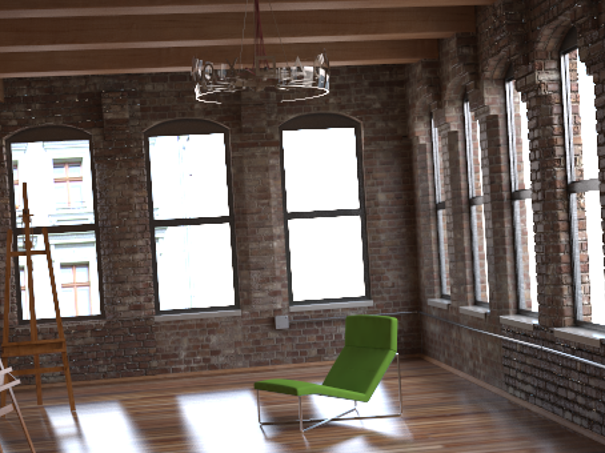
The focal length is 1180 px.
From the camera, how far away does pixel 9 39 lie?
9.66 meters

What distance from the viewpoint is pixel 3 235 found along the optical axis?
12976 mm

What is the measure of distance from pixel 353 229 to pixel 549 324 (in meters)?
5.10

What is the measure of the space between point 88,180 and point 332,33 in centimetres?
434

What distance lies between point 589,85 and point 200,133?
6170 millimetres

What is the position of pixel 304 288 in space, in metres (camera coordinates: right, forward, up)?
(0.03, 13.43, -0.71)

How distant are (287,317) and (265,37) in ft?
13.8

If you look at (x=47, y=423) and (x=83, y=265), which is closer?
(x=47, y=423)

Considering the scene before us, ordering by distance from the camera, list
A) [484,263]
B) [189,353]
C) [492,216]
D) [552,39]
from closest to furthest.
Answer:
1. [552,39]
2. [492,216]
3. [484,263]
4. [189,353]

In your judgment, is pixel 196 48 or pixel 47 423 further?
pixel 196 48

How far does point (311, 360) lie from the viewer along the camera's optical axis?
1327 cm

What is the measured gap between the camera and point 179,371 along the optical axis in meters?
13.1

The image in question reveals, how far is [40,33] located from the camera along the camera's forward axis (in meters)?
9.69

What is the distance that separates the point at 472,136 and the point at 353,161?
2469 mm

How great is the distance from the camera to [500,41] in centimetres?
884

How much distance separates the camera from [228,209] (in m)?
13.4

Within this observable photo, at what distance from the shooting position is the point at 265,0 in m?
8.40

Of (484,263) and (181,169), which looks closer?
(484,263)

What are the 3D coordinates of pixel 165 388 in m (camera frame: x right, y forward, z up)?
(-1.39, 12.13, -1.65)

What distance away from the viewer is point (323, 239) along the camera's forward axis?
13458mm

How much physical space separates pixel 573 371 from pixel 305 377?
4.54 m

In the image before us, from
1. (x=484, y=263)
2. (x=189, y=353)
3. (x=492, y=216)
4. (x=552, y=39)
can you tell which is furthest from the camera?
(x=189, y=353)

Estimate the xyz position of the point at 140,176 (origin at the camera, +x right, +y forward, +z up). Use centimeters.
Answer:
(-177, 1315, 55)
